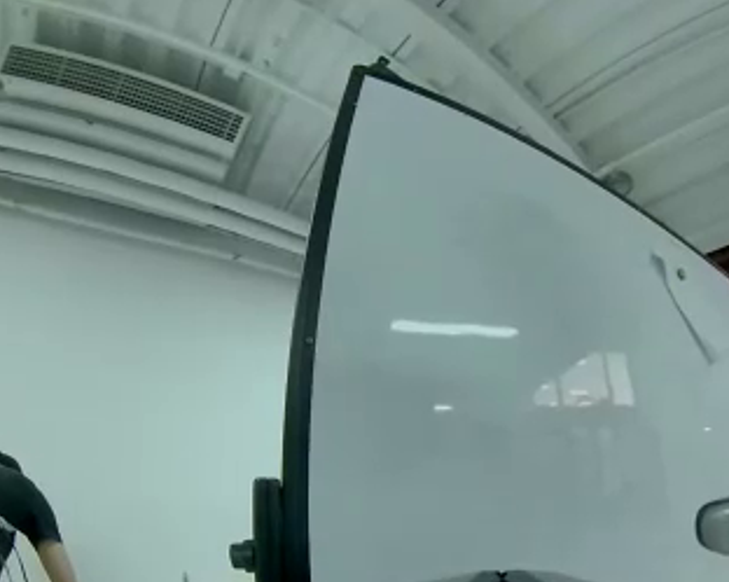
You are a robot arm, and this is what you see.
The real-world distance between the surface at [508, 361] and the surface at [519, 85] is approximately 1.65 meters.
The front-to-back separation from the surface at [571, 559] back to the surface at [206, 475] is 1.54 meters.
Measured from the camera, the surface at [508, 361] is 0.35 meters away.
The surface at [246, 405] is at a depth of 2.05 meters.
